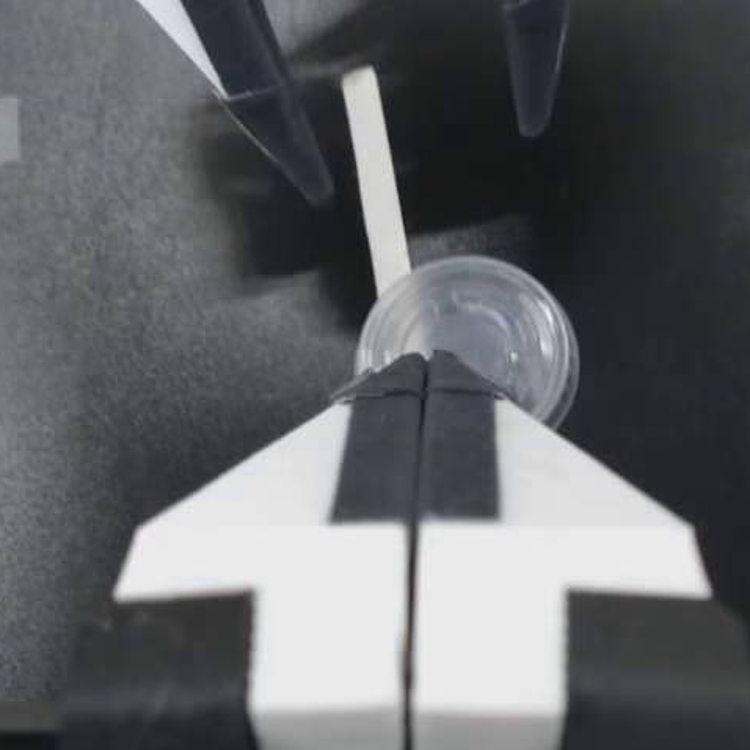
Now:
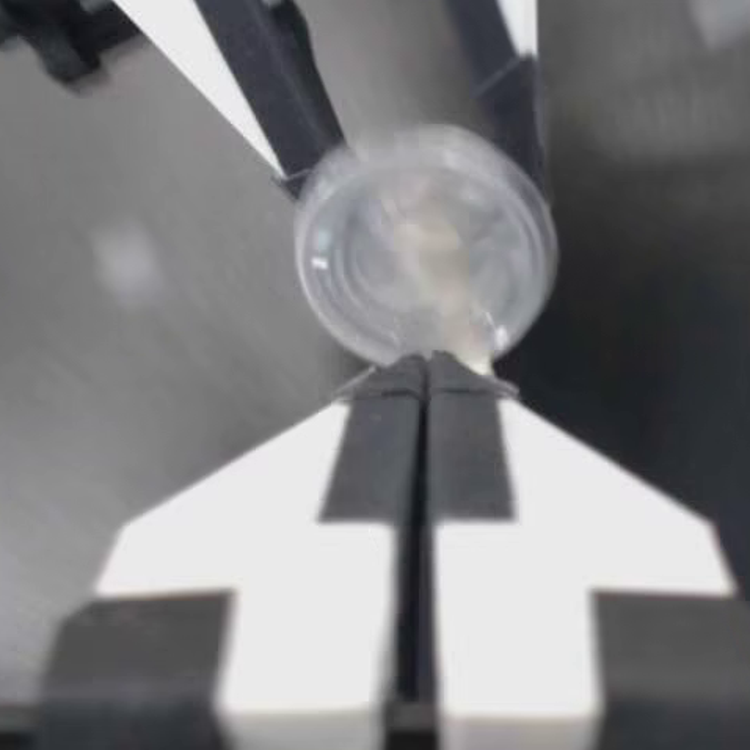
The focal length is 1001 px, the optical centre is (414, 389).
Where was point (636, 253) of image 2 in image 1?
[613, 212]
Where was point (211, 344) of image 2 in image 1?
[77, 247]
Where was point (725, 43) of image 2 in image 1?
out of view
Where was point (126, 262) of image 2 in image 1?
out of view
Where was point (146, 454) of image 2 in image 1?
out of view
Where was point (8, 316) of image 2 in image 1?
out of view
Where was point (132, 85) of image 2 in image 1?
out of view
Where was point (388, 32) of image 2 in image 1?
out of view
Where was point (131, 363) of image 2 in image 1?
out of view
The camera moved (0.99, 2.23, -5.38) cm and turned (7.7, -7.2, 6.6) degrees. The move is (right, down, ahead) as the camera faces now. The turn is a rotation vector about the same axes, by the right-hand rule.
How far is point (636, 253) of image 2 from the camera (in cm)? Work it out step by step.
In image 1: (613, 212)
Lens distortion: small
With the camera's turn undone = (613, 212) rotated by (-7.7, 7.2, -6.6) degrees = (729, 315)
Parallax in x = 729 - 636 = 93 px
Pixels from centre = 729 - 414 = 315 px
Depth = (focal length * move right - pixels from centre * move ahead) / parallax = (1001 * 0.99 - 315 * (-5.38)) / 93 = (990.99 - (-1694.7)) / 93 = 2685.69 / 93 = 28.9 cm
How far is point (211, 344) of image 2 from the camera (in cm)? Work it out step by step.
In image 1: (77, 247)
Lens distortion: small
With the camera's turn undone = (77, 247) rotated by (-7.7, 7.2, -6.6) degrees = (208, 416)
Parallax in y = 416 - 344 = 72 px
Pixels from centre = 416 - 389 = 27 px
Depth = (focal length * move down - pixels from centre * move ahead) / parallax = (1001 * 2.23 - 27 * (-5.38)) / 72 = (2232.23 - (-145.26)) / 72 = 2377.49 / 72 = 33.0 cm
